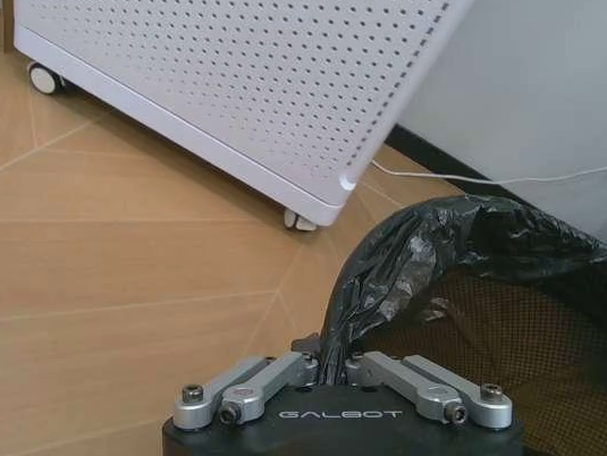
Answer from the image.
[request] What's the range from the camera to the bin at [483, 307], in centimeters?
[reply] That's 27.2 centimeters.
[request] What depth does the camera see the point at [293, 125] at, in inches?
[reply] The point at [293, 125] sits about 24.0 inches away.
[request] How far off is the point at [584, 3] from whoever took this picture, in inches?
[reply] 34.2 inches or so.
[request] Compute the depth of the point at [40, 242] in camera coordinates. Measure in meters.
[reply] 0.534 meters.
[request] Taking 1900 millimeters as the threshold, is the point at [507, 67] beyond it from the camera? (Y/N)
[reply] N
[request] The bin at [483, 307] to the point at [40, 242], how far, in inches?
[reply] The distance is about 19.8 inches.
